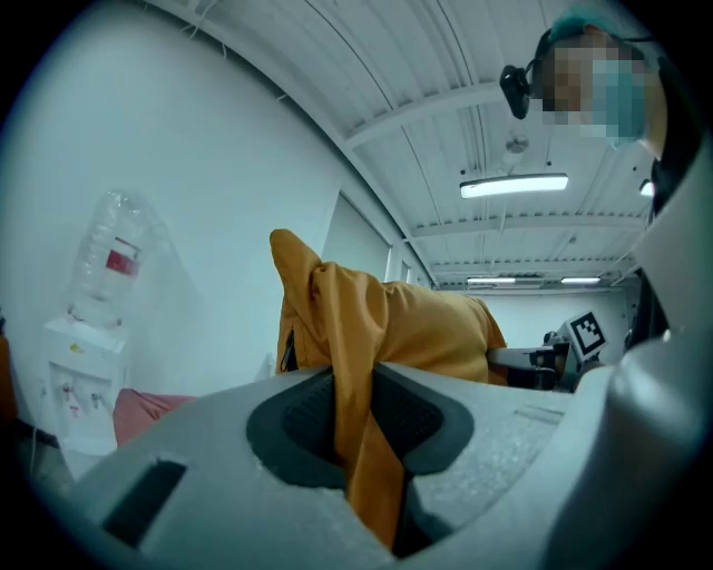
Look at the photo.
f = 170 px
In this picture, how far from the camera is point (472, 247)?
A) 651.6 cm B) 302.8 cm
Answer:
B
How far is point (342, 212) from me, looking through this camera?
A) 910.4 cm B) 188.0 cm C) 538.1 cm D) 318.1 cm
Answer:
B
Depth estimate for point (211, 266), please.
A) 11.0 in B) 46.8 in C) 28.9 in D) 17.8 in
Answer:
C
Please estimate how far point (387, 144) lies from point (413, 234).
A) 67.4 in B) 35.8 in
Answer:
A
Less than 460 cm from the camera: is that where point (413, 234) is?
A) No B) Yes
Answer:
B
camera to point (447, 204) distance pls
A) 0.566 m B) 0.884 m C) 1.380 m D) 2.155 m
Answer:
D
